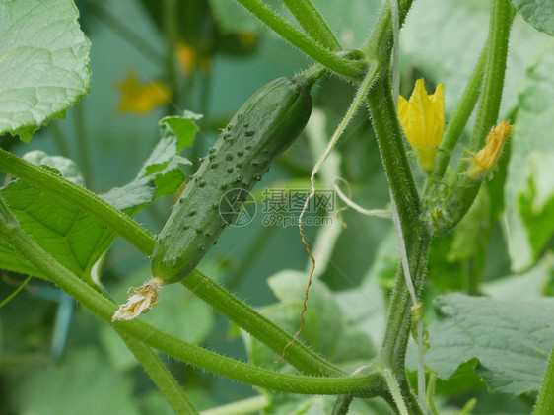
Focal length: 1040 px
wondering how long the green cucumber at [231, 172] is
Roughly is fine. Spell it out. Ten centimetres
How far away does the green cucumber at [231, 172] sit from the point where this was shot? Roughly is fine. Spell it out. Thirty-nine centimetres
